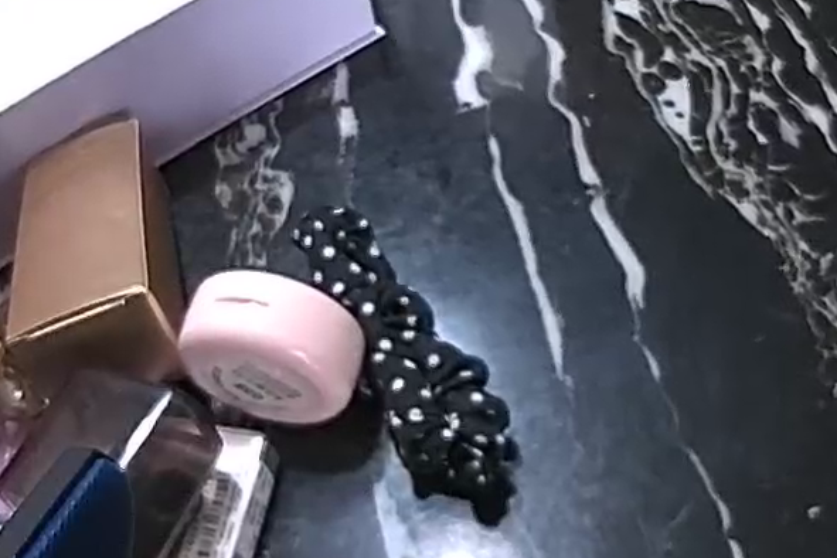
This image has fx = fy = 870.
In photo terms, if a rope tied to the pink round case at (271,350) is pulled rightwards, does the pink round case at (271,350) move away from the centre or toward the centre?

Toward the centre.

Which side of centre, right or left, is the only one the pink round case at (271,350) is present in?

Left.

